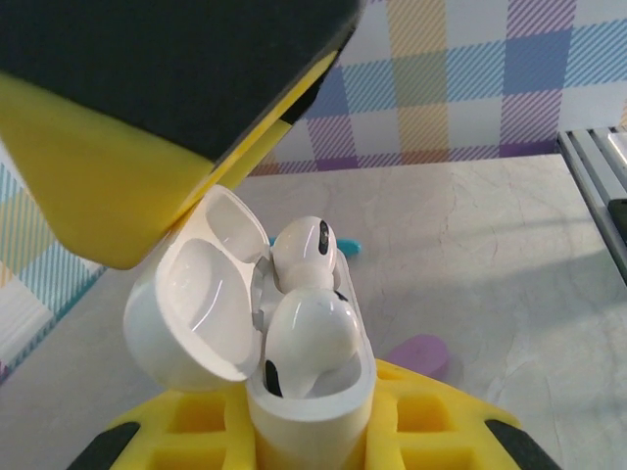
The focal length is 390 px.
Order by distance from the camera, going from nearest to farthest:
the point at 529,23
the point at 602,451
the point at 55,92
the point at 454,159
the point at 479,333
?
the point at 55,92 → the point at 602,451 → the point at 479,333 → the point at 529,23 → the point at 454,159

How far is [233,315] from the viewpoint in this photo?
64 millimetres

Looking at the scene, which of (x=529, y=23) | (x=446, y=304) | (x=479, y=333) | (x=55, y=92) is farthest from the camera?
(x=529, y=23)

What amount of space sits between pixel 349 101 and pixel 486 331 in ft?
1.603

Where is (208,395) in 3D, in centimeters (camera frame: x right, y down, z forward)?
(-1.8, 2.9, 7.0)

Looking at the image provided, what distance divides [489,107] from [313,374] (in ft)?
2.331

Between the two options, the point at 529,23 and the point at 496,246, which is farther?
the point at 529,23

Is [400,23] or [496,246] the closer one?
[496,246]

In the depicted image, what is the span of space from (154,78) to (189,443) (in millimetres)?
54

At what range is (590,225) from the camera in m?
0.464

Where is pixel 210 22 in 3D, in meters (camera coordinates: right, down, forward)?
(-0.013, -0.029, 0.052)

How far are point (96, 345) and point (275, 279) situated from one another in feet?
1.681

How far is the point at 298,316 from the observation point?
2.41 inches

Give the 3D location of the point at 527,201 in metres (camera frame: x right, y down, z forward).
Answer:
(0.302, -0.048, 0.526)

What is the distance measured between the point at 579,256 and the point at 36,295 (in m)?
0.718

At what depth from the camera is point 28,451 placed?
1.303 ft

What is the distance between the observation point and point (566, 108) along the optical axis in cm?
62.2

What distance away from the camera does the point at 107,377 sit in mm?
452

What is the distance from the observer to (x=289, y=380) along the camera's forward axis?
0.199 ft

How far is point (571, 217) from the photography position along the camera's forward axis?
0.482 metres

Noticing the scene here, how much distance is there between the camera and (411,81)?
663 millimetres

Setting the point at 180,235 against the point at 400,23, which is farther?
the point at 400,23

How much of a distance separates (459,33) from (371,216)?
32.3 cm
